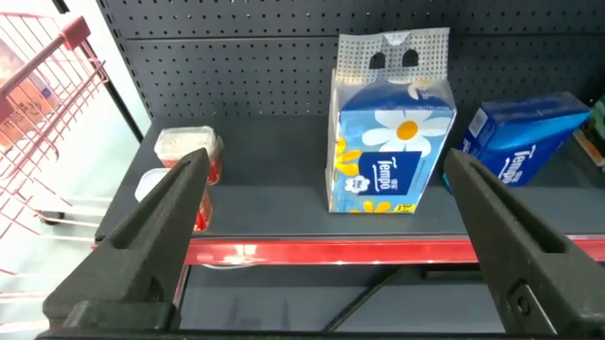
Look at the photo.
The segment joining the blue tissue pack seen at (392, 142) and point (537, 259) has a length of 12.3 inches.
When the blue tissue pack seen at (392, 142) and point (408, 250) are compared by distance to the camera, the closer is the blue tissue pack seen at (392, 142).
Point (58, 176) is at a depth of 44.8 inches.
Between point (45, 222) and point (528, 228), the lens is nearest to point (528, 228).
The distance from the camera to point (538, 195) is 20.8 inches.
